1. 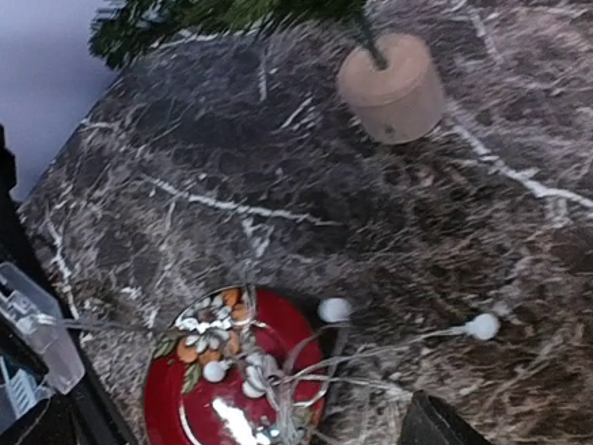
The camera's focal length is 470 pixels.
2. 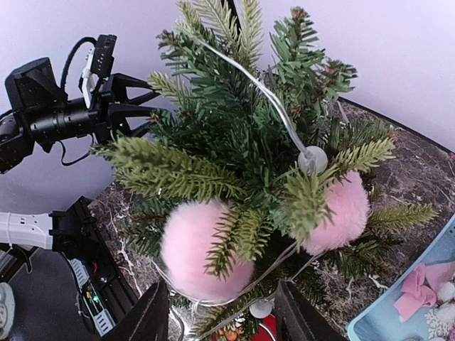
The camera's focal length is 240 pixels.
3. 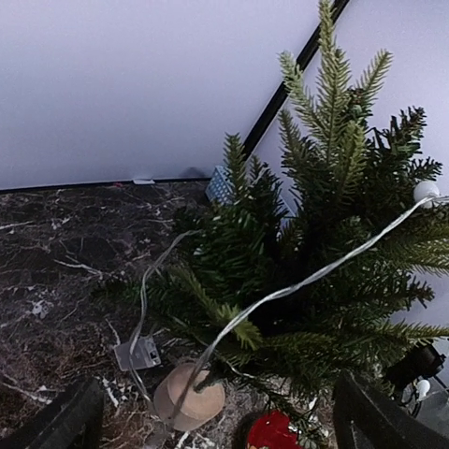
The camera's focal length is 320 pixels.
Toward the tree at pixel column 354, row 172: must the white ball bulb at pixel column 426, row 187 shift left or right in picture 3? left
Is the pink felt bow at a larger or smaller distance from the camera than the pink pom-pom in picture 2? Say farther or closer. farther
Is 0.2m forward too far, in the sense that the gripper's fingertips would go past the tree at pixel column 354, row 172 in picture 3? yes
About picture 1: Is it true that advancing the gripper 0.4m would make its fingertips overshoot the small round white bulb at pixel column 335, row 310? yes
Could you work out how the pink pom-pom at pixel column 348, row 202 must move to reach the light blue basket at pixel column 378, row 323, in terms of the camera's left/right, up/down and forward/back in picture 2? 0.18m to the right, then 0.23m down, then 0.16m forward
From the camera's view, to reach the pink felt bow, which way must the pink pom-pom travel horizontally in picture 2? right
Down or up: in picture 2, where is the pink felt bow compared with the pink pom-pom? down
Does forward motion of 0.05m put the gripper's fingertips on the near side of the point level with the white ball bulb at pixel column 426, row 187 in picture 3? yes
